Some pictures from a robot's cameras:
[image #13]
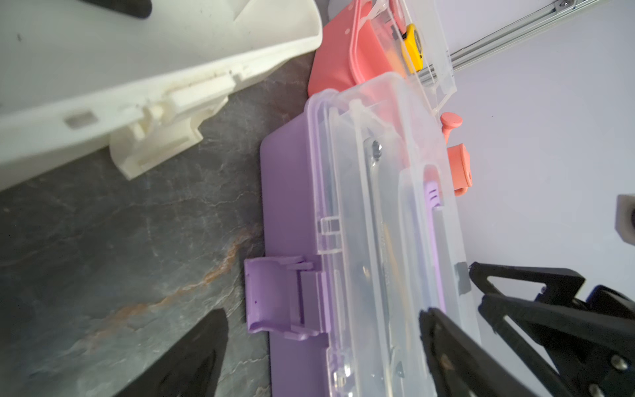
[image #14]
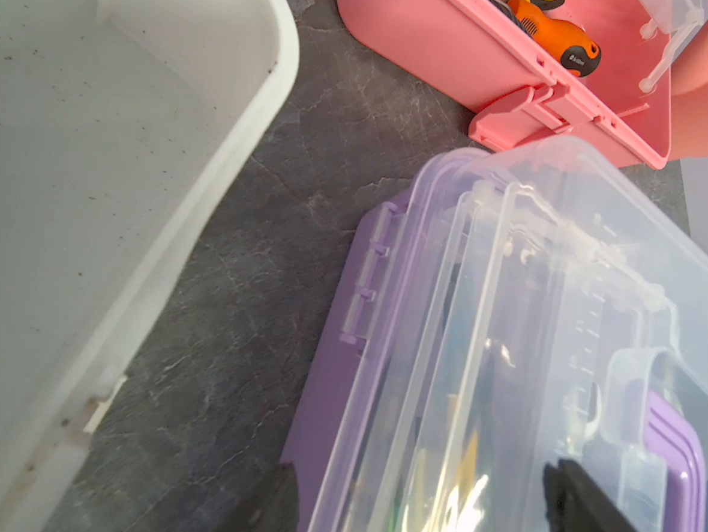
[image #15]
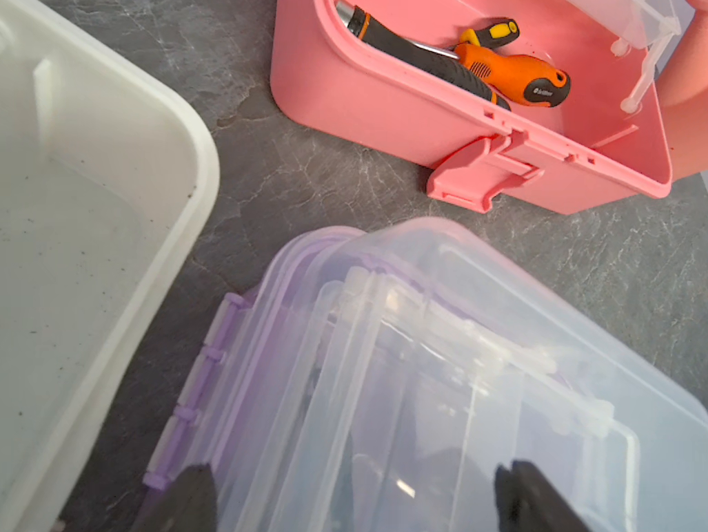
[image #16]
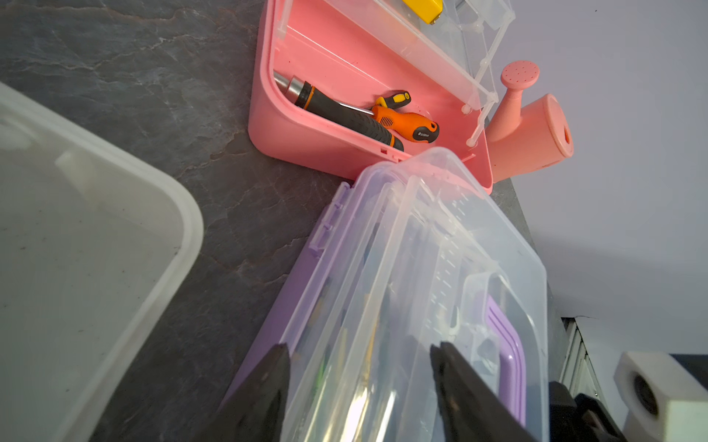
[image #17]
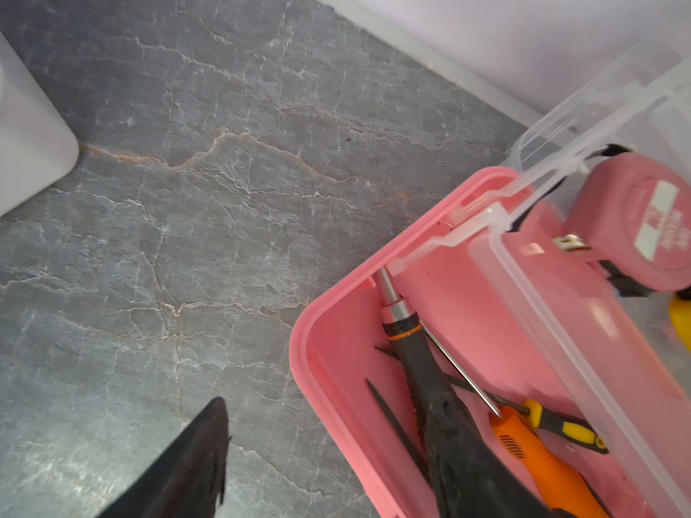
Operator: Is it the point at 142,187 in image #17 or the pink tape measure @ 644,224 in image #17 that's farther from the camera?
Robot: The point at 142,187 in image #17 is further away.
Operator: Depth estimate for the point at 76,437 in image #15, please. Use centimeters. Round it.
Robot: About 11 cm.
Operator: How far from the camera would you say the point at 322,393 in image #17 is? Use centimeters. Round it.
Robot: It's about 13 cm away.
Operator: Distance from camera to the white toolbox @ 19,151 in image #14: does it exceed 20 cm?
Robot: no
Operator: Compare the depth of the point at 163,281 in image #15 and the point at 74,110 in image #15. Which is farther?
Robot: the point at 74,110 in image #15
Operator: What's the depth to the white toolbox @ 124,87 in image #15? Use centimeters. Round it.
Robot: 13 cm, roughly.
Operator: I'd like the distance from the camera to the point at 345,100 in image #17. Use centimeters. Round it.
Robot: Approximately 24 cm.
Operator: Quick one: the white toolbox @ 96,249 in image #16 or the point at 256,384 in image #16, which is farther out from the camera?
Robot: It's the white toolbox @ 96,249 in image #16.
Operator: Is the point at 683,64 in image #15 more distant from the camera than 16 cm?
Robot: yes
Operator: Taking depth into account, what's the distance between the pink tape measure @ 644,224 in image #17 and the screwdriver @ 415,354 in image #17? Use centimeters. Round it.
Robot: Just about 13 cm.
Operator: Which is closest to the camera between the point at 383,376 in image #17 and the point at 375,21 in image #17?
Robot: That's the point at 383,376 in image #17.
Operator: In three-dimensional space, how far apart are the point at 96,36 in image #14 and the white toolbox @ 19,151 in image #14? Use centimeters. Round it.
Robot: Roughly 5 cm.
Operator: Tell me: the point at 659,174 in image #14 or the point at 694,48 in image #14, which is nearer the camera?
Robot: The point at 694,48 in image #14 is nearer.
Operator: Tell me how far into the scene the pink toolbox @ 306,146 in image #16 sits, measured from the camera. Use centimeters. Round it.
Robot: The camera is 18 cm from the pink toolbox @ 306,146 in image #16.
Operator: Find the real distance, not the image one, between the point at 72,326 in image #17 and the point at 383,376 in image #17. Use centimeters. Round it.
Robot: I'd say 21 cm.
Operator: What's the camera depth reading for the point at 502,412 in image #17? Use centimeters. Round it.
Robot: Somewhere near 21 cm.
